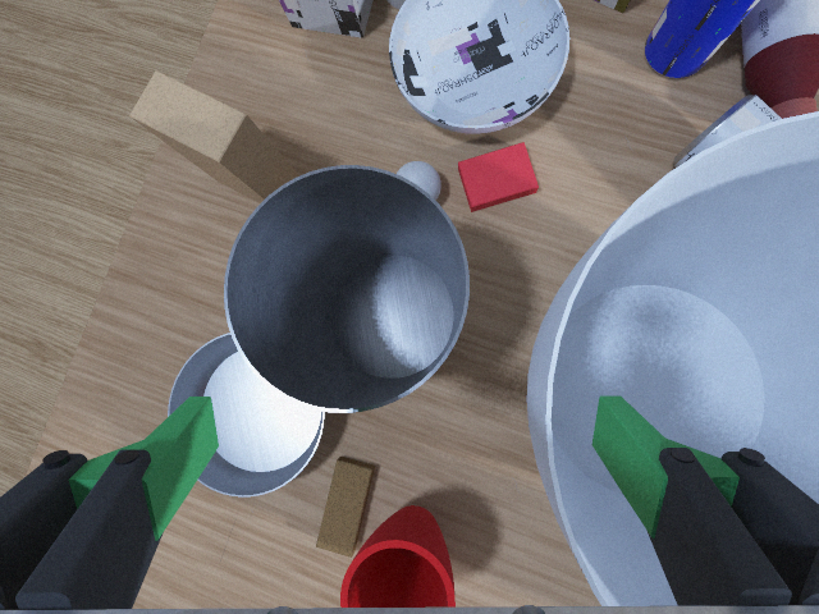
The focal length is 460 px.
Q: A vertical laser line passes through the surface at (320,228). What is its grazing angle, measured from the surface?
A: Approximately 2°
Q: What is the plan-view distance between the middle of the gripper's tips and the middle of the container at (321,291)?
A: Approximately 6.6 centimeters
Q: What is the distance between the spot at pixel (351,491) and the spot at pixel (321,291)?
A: Approximately 16.3 centimeters
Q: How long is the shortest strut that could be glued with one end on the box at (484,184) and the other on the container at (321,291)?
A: Approximately 5.8 centimeters
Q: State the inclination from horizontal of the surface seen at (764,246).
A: Approximately 78°
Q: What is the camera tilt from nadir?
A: Approximately 9°
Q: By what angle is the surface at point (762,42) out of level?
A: Approximately 66°
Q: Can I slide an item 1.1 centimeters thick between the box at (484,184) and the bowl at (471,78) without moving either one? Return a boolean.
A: True
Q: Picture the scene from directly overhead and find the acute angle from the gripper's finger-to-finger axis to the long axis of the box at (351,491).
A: Approximately 77°
